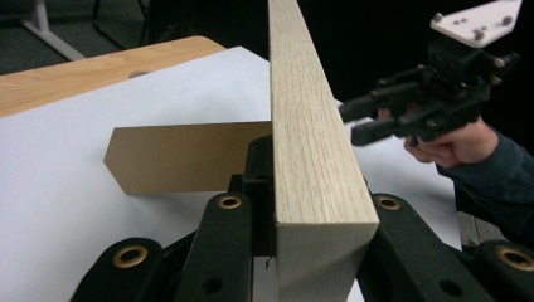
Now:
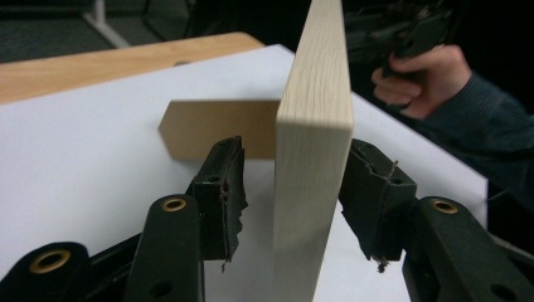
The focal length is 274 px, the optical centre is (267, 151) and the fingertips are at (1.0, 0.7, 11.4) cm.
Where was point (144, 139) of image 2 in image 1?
[89, 172]
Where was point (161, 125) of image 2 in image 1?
[107, 156]
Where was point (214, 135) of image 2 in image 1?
[172, 163]
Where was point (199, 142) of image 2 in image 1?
[155, 174]
